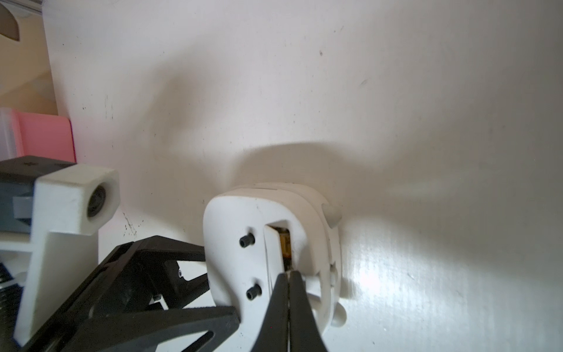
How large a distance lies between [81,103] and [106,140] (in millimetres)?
112

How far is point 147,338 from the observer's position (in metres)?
0.108

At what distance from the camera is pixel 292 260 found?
0.106 metres

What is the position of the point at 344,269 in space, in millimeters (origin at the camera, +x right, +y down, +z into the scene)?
(39, 58, 128)

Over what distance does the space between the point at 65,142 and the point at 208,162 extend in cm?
41.7

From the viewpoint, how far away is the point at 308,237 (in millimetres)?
101

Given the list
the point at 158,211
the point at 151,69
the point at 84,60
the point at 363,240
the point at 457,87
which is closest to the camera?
the point at 457,87

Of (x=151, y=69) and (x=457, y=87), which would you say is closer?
(x=457, y=87)

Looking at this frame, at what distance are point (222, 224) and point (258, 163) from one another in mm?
48

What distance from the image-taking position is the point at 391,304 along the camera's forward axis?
116 mm

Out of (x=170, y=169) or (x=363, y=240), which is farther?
(x=170, y=169)

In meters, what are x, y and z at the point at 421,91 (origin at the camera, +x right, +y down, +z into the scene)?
(0.068, -0.037, 0.097)

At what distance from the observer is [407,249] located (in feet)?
0.355

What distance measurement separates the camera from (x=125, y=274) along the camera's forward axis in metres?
0.146

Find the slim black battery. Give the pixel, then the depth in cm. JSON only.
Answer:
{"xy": [285, 243], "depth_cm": 10.8}

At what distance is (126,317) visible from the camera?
0.371 ft

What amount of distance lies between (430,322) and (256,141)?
145 mm

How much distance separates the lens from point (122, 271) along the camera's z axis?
0.144 metres
